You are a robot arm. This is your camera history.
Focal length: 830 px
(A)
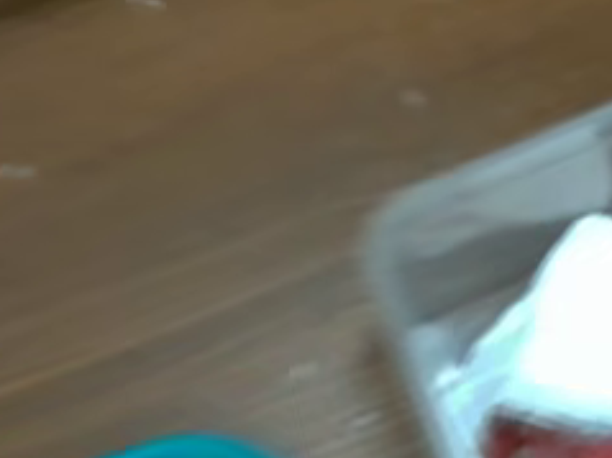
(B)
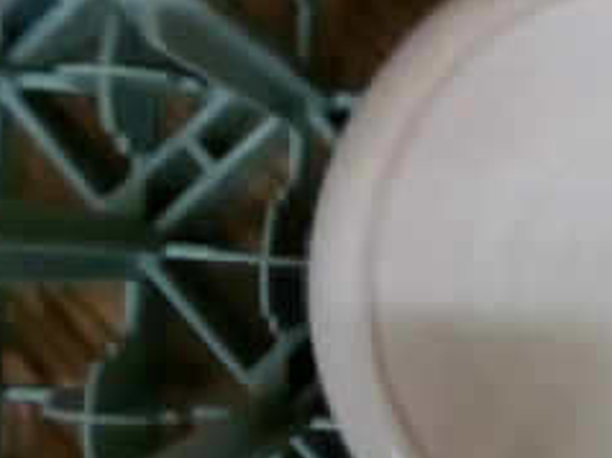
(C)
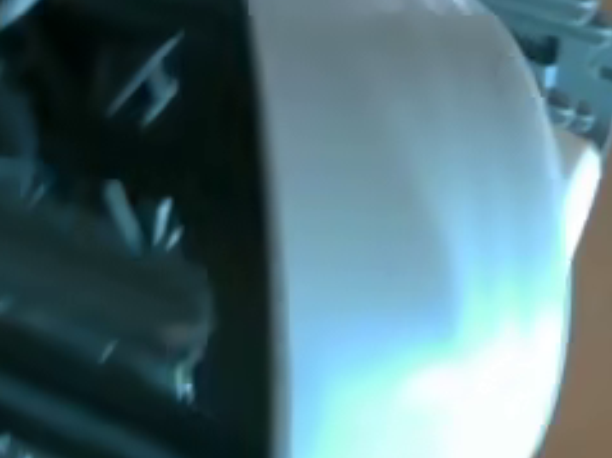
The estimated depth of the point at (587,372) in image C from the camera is 90 centimeters.
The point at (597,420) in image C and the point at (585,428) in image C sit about 5 centimeters from each other.
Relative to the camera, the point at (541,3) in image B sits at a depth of 10 centimeters.
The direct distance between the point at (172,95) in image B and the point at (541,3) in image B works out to 12 centimeters.
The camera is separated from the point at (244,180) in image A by 35 centimeters.
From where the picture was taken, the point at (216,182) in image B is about 20 centimeters away.
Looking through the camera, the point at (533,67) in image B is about 10 centimeters away.
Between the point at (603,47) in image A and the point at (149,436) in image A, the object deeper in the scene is the point at (603,47) in image A.
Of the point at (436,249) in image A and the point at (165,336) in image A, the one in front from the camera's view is the point at (436,249) in image A.
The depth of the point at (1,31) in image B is 22 centimeters.
